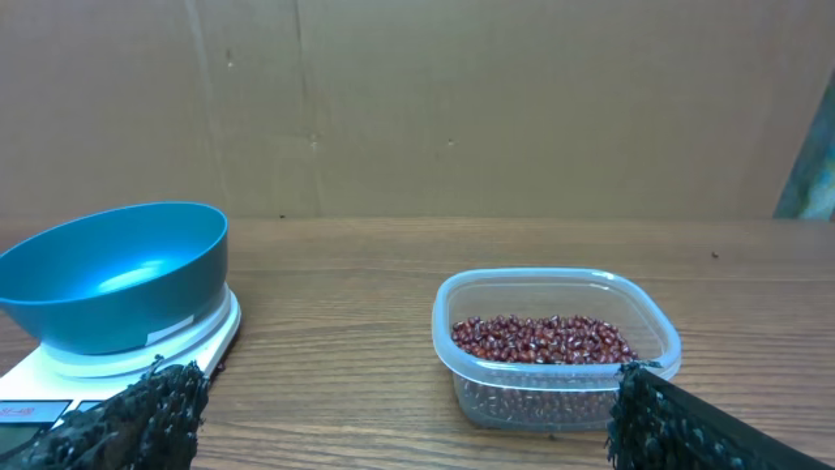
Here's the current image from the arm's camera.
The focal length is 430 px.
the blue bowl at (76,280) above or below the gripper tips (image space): Above.
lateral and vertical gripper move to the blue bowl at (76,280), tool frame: 12 inches to the left; 5 inches down.
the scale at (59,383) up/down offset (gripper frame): 6 inches down.
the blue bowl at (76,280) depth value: 15 inches.
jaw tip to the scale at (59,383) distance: 14 inches.
